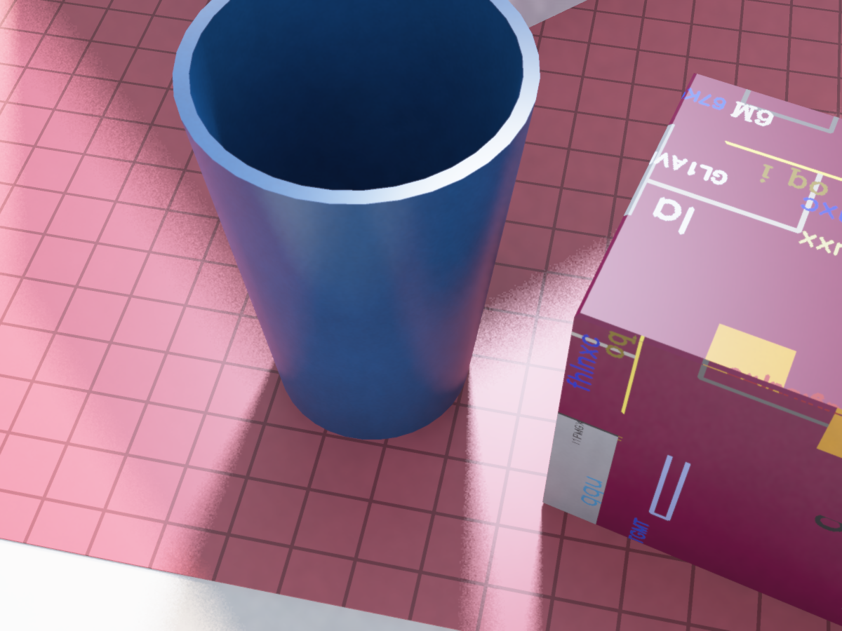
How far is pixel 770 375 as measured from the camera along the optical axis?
214mm

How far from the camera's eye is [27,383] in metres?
0.30

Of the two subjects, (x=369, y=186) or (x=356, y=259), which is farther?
(x=369, y=186)

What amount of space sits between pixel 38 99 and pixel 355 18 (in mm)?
143

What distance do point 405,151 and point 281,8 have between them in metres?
0.05

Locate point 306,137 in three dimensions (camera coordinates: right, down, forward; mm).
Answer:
(-26, -40, 275)

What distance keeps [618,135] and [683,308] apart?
138 mm

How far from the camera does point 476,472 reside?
28.9 centimetres

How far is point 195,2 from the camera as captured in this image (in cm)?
38.4

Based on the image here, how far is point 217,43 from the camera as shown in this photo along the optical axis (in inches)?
9.40

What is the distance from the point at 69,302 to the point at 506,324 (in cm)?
11.3

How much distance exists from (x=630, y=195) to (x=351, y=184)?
3.46 inches

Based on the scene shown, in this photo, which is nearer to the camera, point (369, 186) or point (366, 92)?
point (366, 92)

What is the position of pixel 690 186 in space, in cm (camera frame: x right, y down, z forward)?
(5.3, -2.5, 24.0)

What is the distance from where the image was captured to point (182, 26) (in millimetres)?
378

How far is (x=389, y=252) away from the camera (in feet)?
0.73

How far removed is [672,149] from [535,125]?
0.11m

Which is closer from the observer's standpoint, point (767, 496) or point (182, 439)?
point (767, 496)

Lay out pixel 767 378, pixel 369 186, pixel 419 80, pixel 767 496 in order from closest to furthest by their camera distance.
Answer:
pixel 767 378
pixel 767 496
pixel 419 80
pixel 369 186

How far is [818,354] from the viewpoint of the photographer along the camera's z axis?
0.22 m

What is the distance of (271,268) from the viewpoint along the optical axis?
0.23 m

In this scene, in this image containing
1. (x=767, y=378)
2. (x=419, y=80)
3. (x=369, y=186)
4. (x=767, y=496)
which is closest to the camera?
(x=767, y=378)

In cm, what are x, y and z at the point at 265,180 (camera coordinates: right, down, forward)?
(-2.7, -2.3, 21.1)
